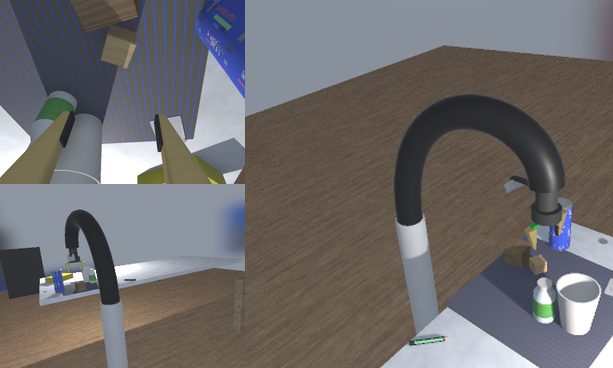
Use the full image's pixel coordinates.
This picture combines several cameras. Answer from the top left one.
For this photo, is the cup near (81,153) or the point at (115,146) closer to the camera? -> cup near (81,153)
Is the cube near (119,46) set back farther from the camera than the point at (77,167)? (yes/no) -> no
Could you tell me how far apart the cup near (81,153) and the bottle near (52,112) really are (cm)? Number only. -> 6.9
